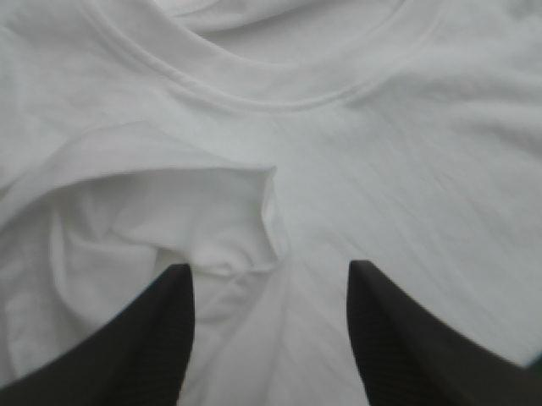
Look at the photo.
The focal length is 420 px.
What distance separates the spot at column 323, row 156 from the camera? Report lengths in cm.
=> That's 22.1 cm.
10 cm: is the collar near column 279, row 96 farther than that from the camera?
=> Yes
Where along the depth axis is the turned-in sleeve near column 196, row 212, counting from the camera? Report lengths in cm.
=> Close to 20.7 cm.
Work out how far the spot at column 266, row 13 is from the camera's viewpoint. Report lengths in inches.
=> About 8.6 in from the camera.
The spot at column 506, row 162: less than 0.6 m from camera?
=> Yes
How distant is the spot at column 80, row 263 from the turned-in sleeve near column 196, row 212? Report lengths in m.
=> Somewhere around 0.057 m.
